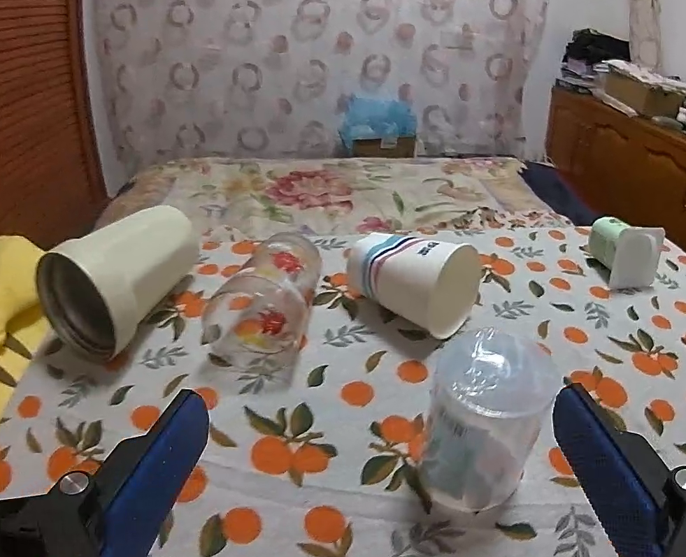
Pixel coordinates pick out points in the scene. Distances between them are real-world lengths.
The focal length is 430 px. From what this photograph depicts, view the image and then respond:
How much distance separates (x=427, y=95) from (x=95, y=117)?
5.738 feet

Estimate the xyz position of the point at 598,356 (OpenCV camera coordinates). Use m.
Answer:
(0.194, 0.061, 0.282)

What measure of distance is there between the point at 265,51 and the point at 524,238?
1894 millimetres

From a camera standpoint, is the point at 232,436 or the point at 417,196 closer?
the point at 232,436

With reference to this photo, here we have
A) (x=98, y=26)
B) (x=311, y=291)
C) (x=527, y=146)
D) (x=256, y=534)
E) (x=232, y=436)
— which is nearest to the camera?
(x=256, y=534)

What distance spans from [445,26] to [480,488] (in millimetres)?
2203

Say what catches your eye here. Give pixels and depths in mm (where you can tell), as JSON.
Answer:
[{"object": "cream steel mug", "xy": [117, 277], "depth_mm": 270}, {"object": "clear plastic cup", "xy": [484, 421]}]

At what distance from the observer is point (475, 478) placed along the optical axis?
17.7 cm

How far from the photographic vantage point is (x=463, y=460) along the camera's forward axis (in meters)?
0.173

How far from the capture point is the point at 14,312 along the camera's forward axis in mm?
448

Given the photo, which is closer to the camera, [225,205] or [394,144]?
[225,205]

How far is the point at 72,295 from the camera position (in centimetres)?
30.2

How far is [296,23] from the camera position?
1823mm

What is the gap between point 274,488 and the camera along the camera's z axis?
0.693 ft

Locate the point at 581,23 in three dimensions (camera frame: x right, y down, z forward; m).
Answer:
(1.297, -1.431, 1.811)

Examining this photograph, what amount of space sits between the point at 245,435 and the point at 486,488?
141 millimetres

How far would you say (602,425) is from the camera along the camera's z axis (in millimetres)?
82

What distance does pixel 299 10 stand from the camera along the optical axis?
178.7 centimetres
